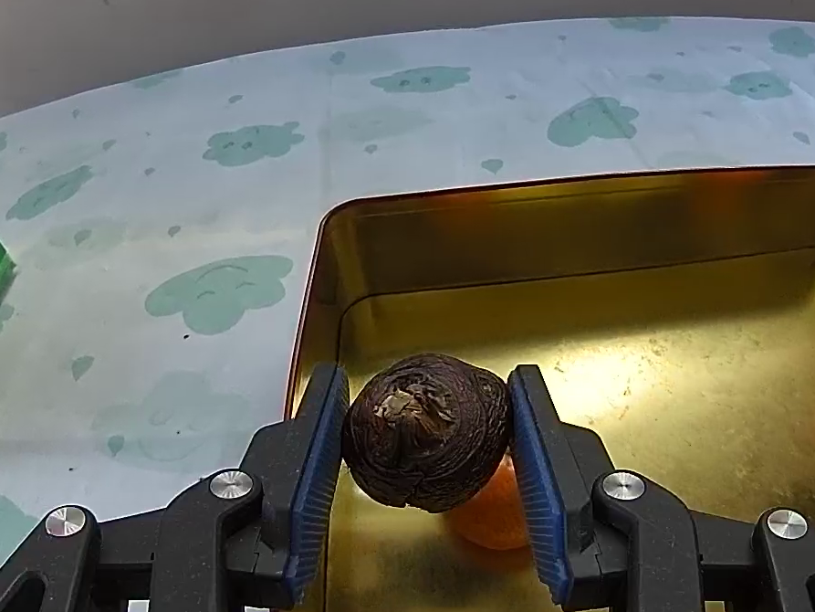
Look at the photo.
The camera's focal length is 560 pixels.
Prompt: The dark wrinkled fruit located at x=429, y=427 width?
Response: 32 millimetres

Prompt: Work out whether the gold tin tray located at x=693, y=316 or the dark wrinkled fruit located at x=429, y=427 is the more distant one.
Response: The gold tin tray

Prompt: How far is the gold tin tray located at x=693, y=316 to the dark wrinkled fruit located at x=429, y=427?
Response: 144 millimetres

